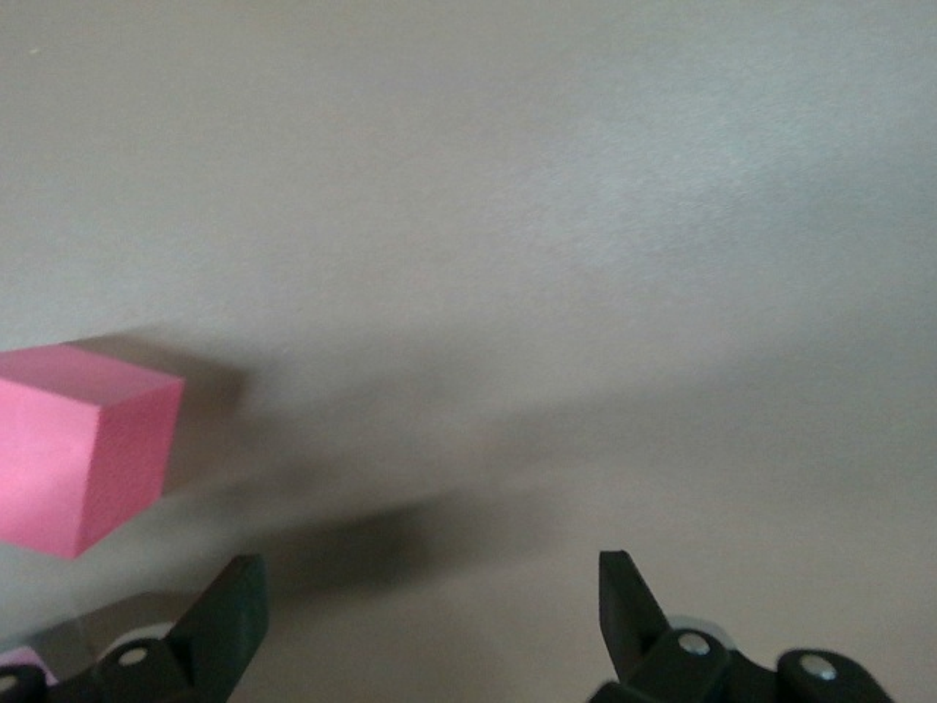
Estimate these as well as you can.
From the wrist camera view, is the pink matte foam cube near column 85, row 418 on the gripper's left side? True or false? true
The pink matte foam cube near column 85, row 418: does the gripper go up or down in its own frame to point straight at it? up
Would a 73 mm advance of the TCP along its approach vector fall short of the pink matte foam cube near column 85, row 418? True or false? false
